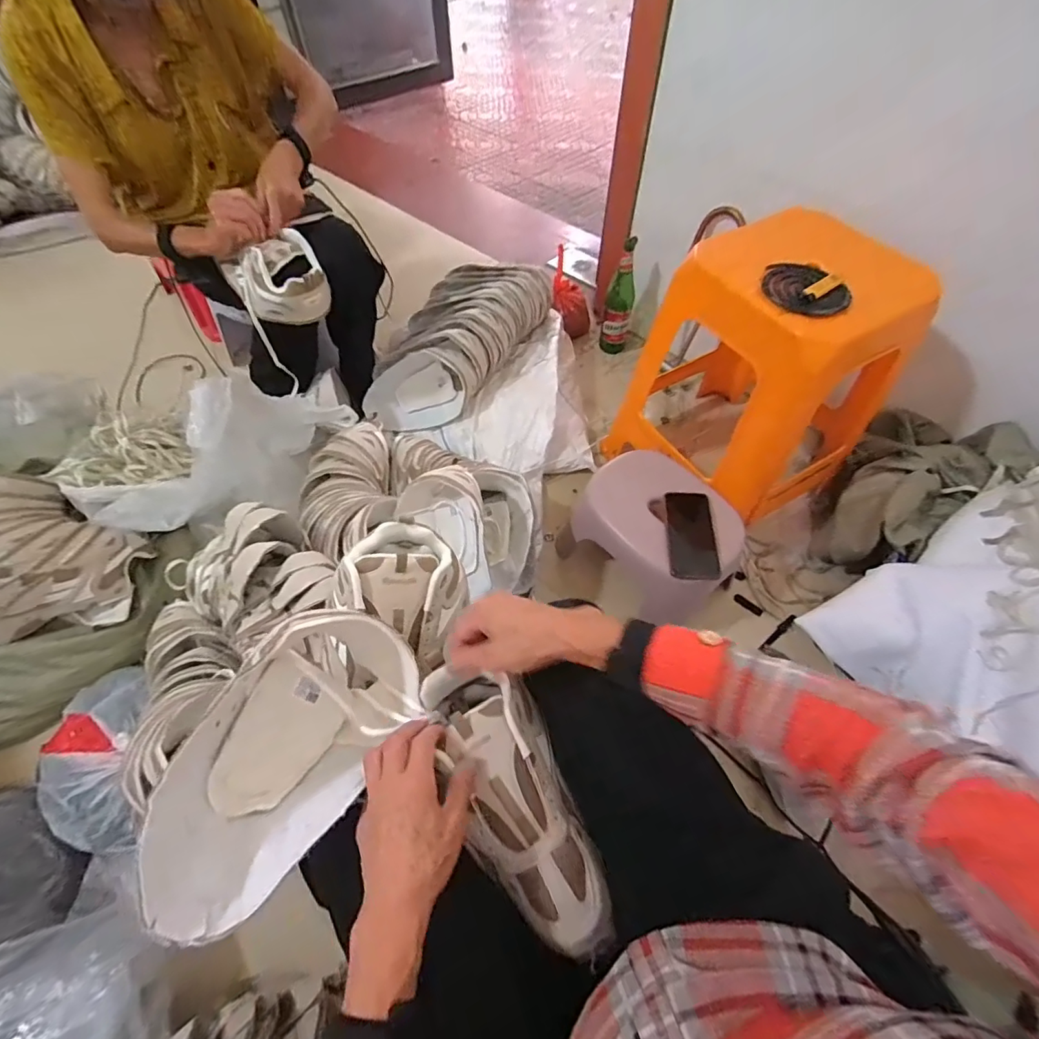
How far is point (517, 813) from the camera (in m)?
0.413
